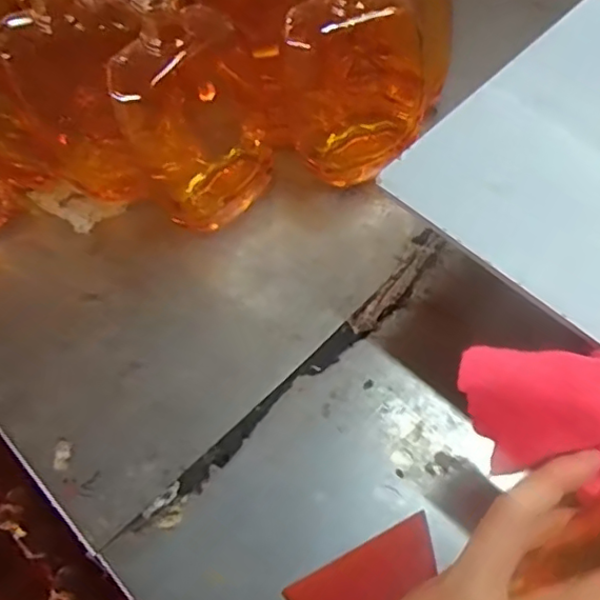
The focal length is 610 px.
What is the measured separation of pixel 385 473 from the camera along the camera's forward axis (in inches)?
15.57

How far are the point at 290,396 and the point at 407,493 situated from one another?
10.4 centimetres

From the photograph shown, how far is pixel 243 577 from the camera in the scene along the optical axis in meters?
0.385

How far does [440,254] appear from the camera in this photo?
470 millimetres

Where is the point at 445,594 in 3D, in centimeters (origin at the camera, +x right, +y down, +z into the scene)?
(5.7, 11.4, 24.0)

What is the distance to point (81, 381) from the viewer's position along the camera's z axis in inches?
18.57

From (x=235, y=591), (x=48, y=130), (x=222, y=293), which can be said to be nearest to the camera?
(x=235, y=591)

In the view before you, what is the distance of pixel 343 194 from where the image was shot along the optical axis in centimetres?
51.5

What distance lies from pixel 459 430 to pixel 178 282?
0.248 m

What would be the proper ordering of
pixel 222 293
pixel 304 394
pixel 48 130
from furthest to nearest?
pixel 48 130, pixel 222 293, pixel 304 394

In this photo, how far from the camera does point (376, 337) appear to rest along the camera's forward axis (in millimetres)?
447

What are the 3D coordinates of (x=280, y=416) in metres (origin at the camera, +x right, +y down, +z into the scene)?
(-0.011, 0.078, 0.430)

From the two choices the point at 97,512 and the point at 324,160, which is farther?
the point at 324,160

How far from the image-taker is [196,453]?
423 millimetres

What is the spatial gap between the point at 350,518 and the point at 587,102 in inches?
11.89

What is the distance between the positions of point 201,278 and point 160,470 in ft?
0.491

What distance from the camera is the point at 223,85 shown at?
0.491 m

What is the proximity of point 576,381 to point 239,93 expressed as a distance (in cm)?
35.5

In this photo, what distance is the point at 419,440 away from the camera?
40.2cm

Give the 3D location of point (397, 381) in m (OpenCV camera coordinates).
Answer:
(0.069, 0.057, 0.429)

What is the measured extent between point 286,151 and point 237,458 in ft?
0.821

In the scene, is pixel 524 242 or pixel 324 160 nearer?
pixel 524 242

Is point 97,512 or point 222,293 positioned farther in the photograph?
point 222,293
